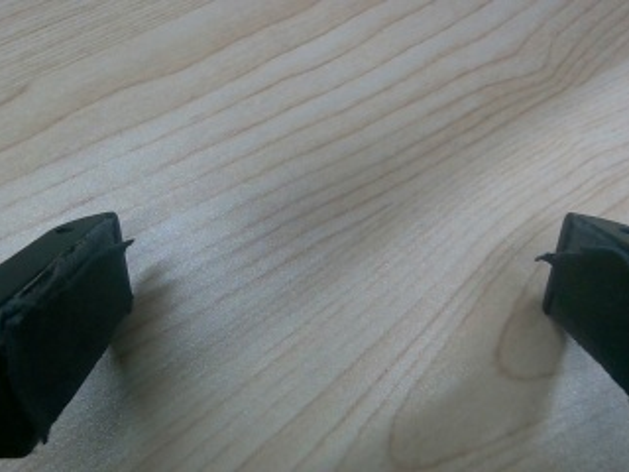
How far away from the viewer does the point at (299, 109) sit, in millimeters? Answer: Around 118 millimeters.
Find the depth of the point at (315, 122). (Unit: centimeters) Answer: About 11.6 centimeters from the camera.
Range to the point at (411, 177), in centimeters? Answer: About 11.1 centimeters from the camera.
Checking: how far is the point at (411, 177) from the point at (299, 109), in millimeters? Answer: Roughly 36 millimeters.
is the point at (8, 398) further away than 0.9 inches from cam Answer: yes
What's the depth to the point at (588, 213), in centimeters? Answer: The point at (588, 213) sits about 11.0 centimeters away.
